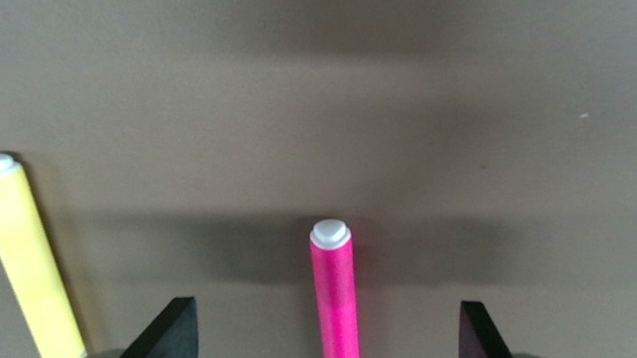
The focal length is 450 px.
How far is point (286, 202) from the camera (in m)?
0.174
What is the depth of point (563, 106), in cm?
15.7
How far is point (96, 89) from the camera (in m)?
0.158
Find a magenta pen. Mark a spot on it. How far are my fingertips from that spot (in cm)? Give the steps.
Where the fingertips would meet: pixel (332, 310), depth ≈ 16.4 cm
Magenta pen: pixel (331, 250), depth ≈ 16.9 cm
Forward = object depth - fingertip depth = 16.9 - 16.4 = 0.5 cm
Right of the fingertips ≈ -0.1 cm
Down from the fingertips ≈ -2.1 cm
Total distance = sqrt(forward^2 + right^2 + down^2) = sqrt(0.5^2 + (-0.1)^2 + (-2.1)^2) = 2.2 cm
